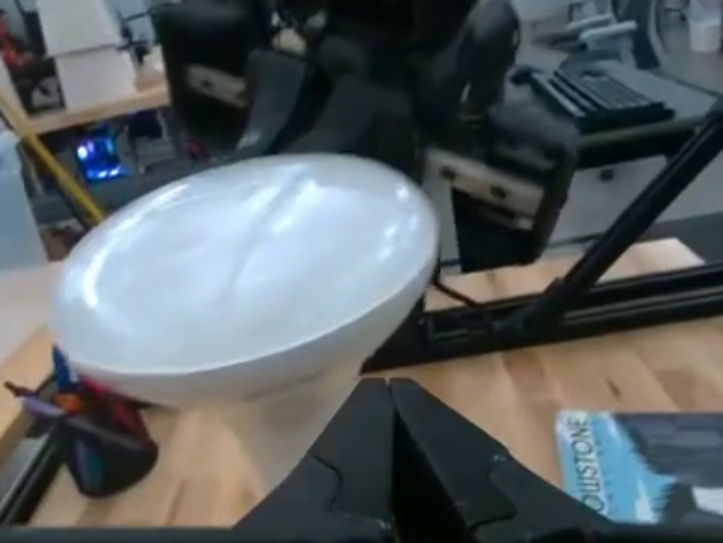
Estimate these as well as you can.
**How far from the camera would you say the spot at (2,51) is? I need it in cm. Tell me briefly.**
The estimated depth of the spot at (2,51) from the camera is 218.3 cm.

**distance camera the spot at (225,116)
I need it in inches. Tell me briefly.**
From the viewpoint of this photo, the spot at (225,116) is 11.4 in away.

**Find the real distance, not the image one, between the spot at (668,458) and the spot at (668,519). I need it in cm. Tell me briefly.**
Going straight from the spot at (668,458) to the spot at (668,519) covers 5.8 cm.

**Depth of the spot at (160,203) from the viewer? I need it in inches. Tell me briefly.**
Measured from the camera, the spot at (160,203) is 6.7 in away.

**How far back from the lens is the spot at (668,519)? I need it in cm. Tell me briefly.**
The spot at (668,519) sits 40.9 cm from the camera.

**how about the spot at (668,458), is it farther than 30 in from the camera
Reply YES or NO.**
NO

